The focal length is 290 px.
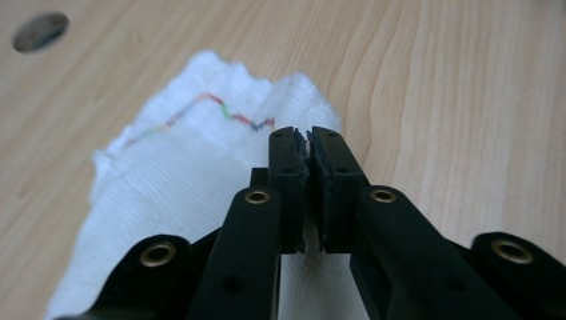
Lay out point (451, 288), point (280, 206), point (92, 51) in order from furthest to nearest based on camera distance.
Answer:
point (92, 51)
point (280, 206)
point (451, 288)

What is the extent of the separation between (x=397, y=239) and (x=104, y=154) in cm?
18.5

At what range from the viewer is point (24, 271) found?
0.155 metres

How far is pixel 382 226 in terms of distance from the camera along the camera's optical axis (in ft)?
0.215

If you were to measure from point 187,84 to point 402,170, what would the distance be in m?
0.150

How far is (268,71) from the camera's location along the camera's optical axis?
19.8 centimetres

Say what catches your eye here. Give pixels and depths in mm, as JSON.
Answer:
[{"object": "cloth", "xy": [166, 166], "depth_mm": 174}]

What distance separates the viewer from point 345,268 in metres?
0.123

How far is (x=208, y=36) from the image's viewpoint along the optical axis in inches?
8.69

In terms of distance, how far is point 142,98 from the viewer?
201mm

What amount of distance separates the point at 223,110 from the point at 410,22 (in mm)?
146

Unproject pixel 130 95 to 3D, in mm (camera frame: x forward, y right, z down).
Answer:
(203, -108, -46)

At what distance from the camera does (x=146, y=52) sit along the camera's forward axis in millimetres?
221

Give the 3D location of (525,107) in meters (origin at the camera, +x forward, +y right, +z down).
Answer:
(0.165, 0.139, -0.030)

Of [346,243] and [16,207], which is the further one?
[16,207]

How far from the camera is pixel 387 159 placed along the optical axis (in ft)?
0.524

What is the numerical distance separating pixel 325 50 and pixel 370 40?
32 mm

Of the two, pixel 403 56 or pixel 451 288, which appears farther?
pixel 403 56
